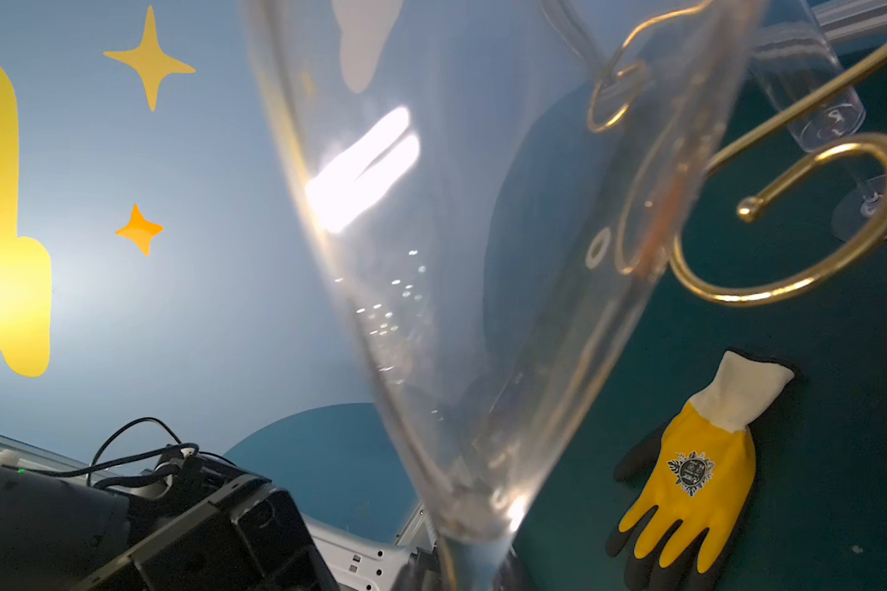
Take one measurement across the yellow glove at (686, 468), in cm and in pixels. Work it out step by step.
Real span ≈ 23.7 cm
Edge pixels: (643, 588), (730, 351)
Span in pixels = √((730 - 643)² + (588 - 351)²) = 252 px
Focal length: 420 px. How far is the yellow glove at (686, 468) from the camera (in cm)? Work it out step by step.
Distance = focal length · real span / span in pixels = 420 · 23.7 / 252 = 39.5 cm
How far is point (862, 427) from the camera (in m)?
0.339
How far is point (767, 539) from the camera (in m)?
0.358
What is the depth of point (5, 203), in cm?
55.8
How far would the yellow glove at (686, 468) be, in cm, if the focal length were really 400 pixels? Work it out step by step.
Distance = focal length · real span / span in pixels = 400 · 23.7 / 252 = 37.6 cm
